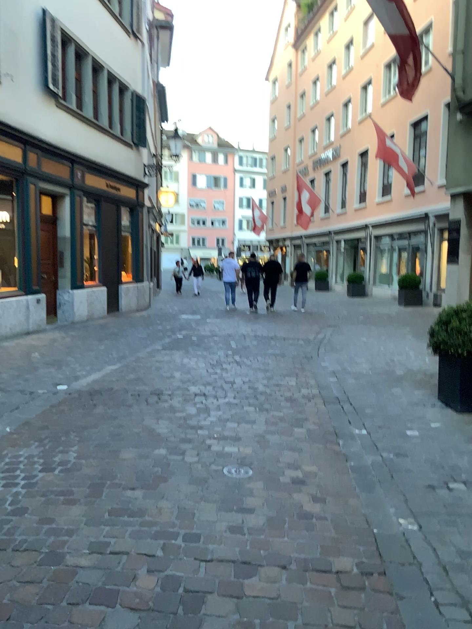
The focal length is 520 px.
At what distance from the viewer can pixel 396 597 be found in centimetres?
211

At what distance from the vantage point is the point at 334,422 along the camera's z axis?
4449mm

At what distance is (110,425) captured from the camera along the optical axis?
422 centimetres

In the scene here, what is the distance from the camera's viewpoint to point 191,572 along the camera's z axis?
2.18 m

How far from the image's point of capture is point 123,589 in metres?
2.04

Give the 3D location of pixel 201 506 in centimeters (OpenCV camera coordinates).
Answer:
(-18, 106, 280)

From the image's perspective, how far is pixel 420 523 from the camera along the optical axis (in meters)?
2.76

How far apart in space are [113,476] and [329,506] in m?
1.29

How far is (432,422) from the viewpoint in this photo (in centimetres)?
448

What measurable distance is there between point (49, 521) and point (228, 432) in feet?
5.58

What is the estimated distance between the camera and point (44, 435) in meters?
4.02

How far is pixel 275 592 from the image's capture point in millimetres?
2057

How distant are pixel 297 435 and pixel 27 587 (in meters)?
2.41

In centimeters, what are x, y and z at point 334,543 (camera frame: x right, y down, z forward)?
(47, 112, 248)

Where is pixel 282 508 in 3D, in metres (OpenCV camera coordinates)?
(0.26, 1.08, 2.81)
